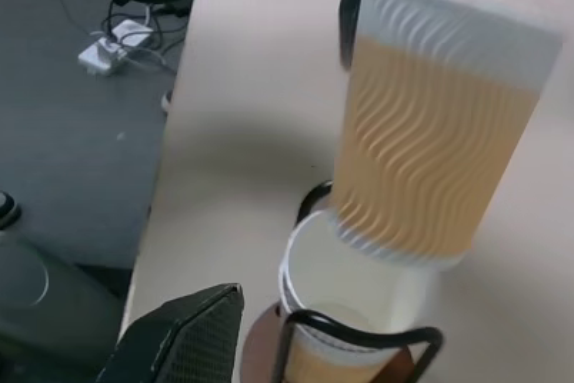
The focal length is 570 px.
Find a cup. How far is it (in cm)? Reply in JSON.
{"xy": [451, 70], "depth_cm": 16.3}
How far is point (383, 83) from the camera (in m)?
0.171
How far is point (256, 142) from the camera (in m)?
0.410
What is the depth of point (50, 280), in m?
0.449
